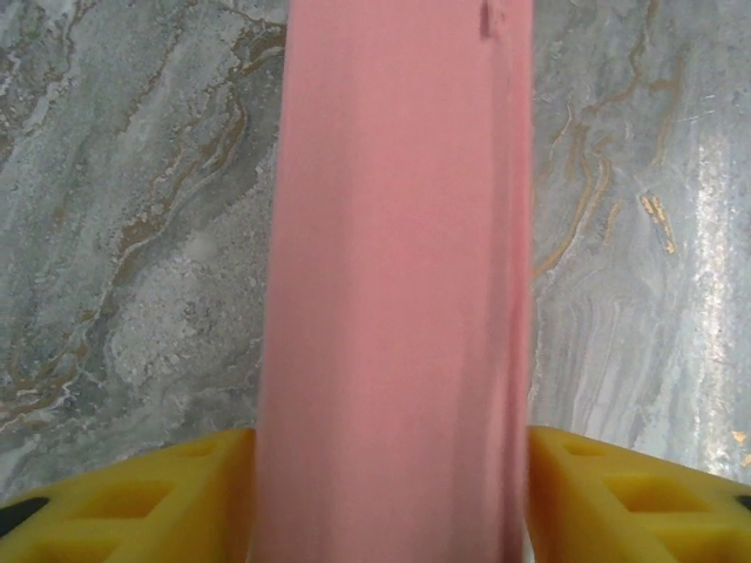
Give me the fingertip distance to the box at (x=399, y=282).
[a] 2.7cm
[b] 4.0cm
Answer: [b]
